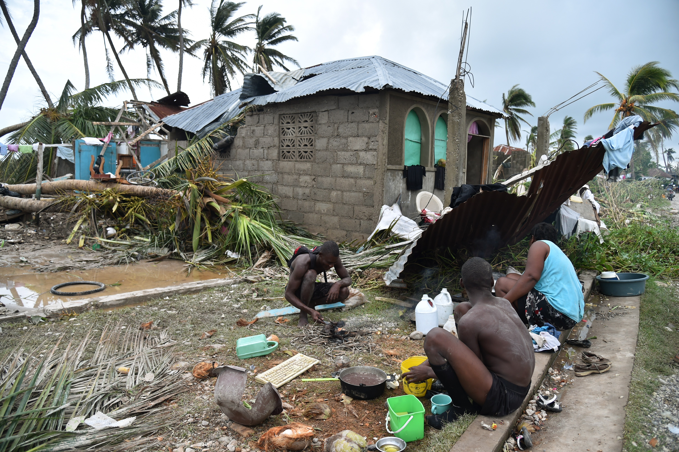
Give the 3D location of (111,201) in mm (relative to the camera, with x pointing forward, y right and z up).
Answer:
(8922, -4903, 534)

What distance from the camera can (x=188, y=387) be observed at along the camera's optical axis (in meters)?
3.09

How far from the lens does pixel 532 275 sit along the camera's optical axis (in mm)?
3697

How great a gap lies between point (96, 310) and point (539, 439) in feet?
15.4

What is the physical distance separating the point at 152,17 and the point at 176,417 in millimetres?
27189

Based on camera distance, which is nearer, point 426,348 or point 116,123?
point 426,348

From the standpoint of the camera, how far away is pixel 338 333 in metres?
4.05

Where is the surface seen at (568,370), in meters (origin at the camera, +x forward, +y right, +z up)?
(3.72, 2.05, -1.29)

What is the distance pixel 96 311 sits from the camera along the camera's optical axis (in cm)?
479

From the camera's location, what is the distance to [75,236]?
8812 mm

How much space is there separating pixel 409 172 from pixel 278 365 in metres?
5.83

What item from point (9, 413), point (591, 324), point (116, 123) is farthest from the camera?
point (116, 123)

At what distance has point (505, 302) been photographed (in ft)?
8.72

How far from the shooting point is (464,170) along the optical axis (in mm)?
8758

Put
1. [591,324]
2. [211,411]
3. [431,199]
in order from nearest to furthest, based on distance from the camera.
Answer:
[211,411]
[591,324]
[431,199]

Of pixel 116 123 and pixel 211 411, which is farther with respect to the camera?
pixel 116 123

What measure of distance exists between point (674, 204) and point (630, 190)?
10150 millimetres

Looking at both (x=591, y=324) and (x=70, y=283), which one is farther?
(x=70, y=283)

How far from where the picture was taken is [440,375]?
2.55m

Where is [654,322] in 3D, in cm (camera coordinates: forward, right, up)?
(471, 357, -109)

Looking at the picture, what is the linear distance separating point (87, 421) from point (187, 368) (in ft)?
3.10

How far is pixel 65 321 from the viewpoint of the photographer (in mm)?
4477

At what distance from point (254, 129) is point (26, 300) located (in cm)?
590
